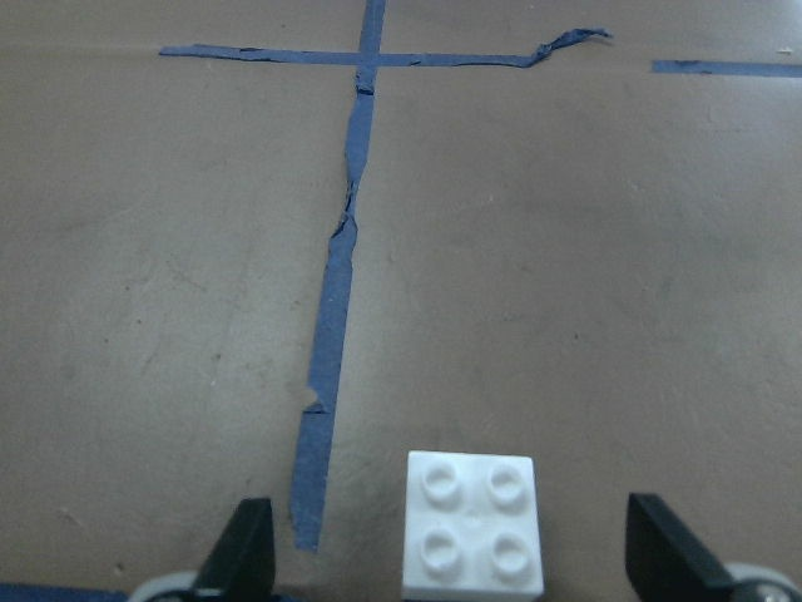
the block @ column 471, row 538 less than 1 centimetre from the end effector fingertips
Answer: Nope.
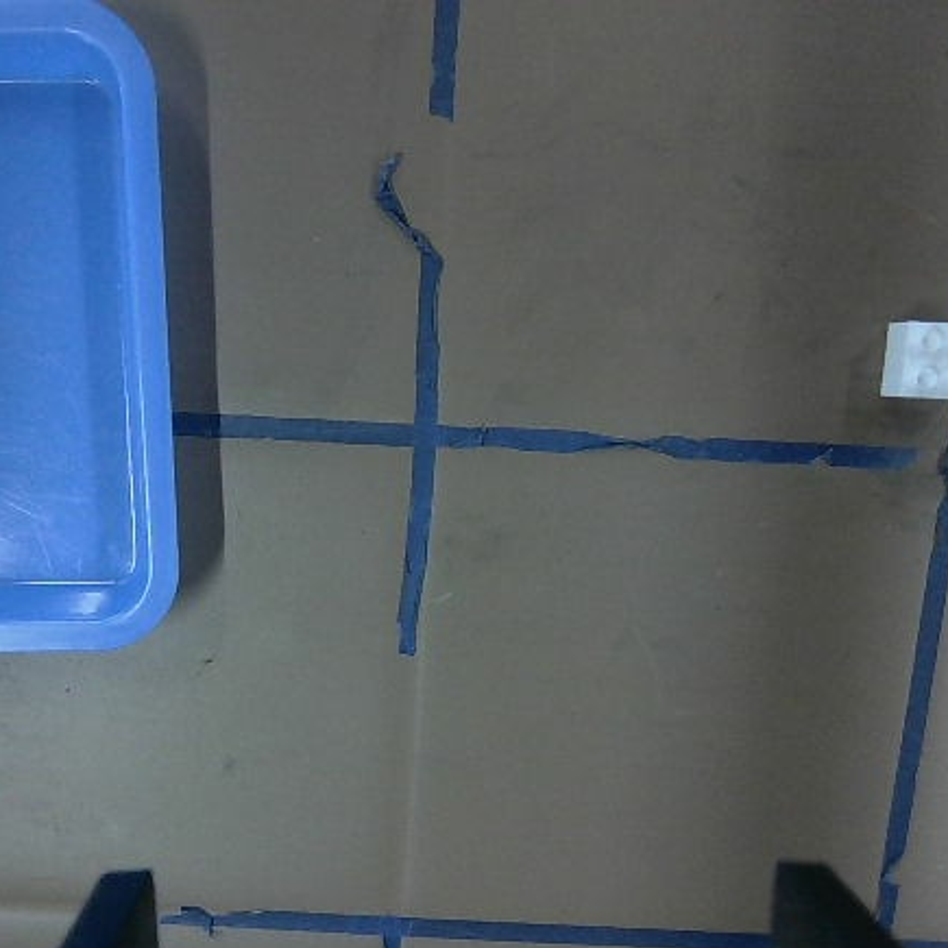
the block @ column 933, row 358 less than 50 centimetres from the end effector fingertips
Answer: Yep.
